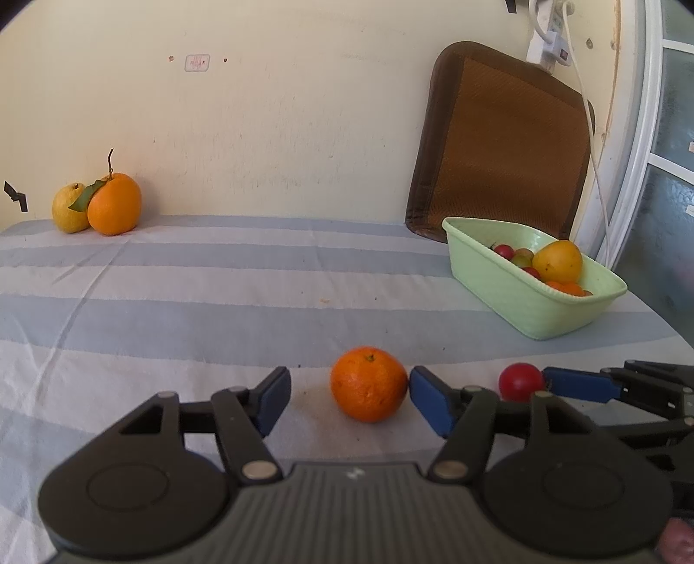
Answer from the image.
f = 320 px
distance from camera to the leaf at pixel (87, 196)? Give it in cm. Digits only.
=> 28
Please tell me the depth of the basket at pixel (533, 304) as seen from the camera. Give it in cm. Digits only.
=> 22
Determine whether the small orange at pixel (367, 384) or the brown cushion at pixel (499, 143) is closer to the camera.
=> small orange
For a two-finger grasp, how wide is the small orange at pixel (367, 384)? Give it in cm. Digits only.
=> 4
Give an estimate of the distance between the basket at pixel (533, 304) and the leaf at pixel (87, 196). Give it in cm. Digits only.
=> 49
